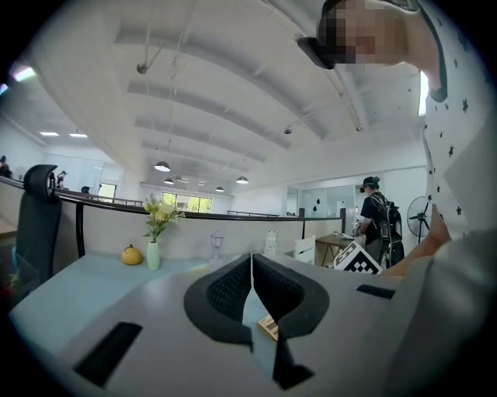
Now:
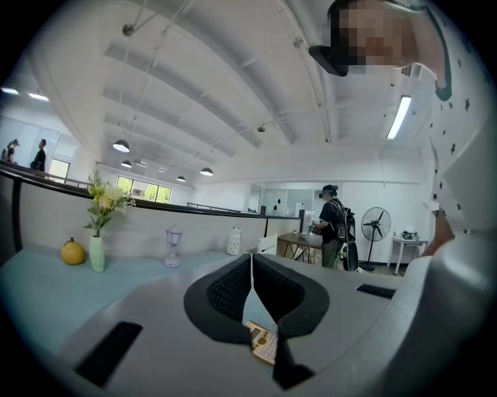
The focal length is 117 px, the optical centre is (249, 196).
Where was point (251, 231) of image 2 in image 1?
[287, 234]
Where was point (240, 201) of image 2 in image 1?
[277, 205]
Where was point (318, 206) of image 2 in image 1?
[360, 203]
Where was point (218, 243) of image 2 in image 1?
[256, 246]
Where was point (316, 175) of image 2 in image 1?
[353, 169]
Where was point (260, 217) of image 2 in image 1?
[296, 220]
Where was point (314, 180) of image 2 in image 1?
[353, 174]
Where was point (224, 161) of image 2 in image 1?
[258, 168]
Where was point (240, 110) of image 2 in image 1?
[264, 117]
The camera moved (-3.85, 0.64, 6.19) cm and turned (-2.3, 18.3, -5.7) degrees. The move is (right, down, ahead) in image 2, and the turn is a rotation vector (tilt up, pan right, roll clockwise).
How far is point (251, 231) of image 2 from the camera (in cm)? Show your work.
Match in image 1: (287, 234)
Lens distortion: small
Corrected for the turn = (287, 234) rotated by (2.3, -18.3, 5.7) degrees = (245, 229)
Shift in x = 245 - 251 = -6 px, too small to triangulate
Depth by eye ≈ 108.3 cm
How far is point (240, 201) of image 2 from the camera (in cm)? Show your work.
Match in image 1: (277, 205)
Lens distortion: small
Corrected for the turn = (277, 205) rotated by (2.3, -18.3, 5.7) degrees = (238, 201)
Shift in x = 238 - 240 = -2 px, too small to triangulate
Depth by eye ≈ 483.1 cm
